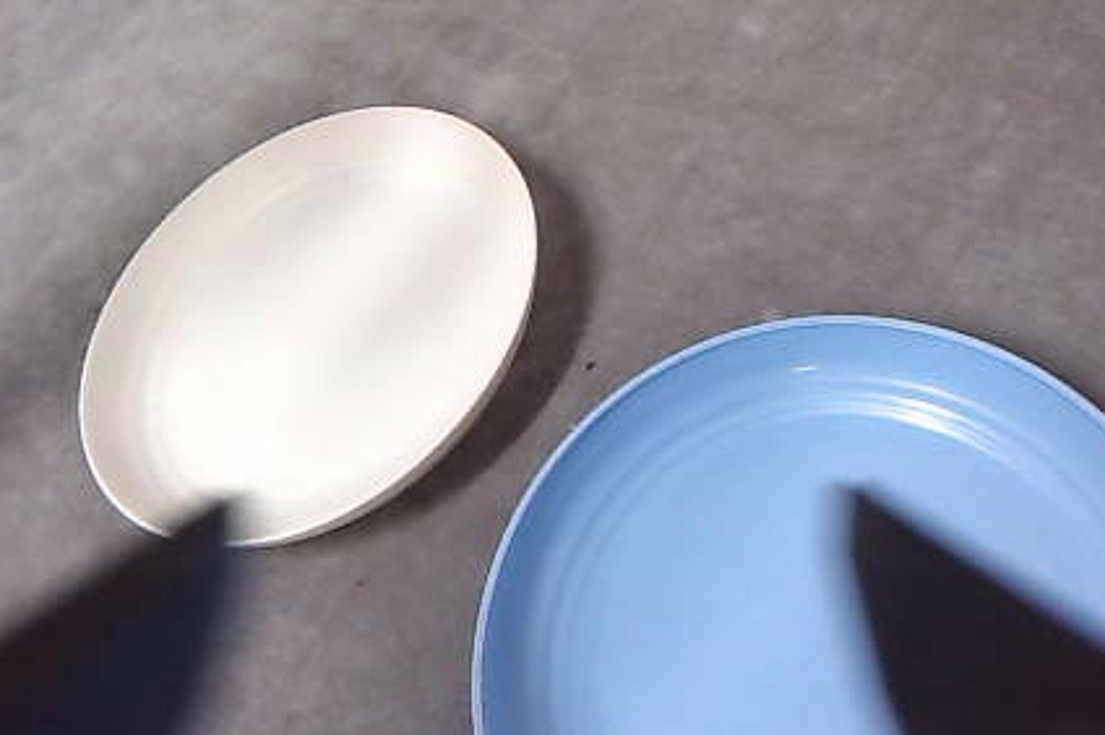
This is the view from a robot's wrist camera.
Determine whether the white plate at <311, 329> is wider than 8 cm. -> yes
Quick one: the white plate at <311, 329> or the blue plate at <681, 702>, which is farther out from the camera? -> the white plate
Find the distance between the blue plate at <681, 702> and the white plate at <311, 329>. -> about 21.3 cm
